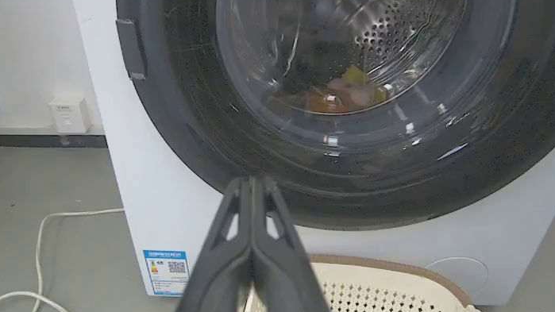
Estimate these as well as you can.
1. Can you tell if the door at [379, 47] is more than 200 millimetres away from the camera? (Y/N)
Y
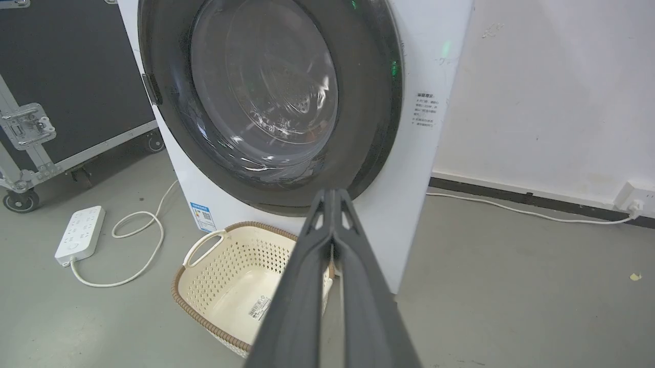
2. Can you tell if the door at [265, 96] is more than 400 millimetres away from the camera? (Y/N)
Y
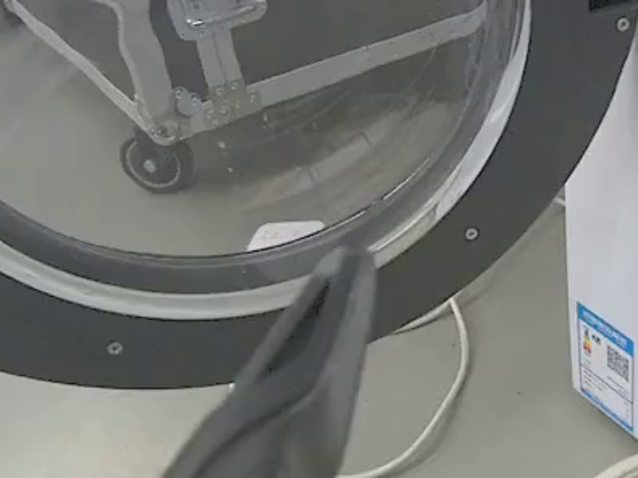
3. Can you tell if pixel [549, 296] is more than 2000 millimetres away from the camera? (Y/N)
N
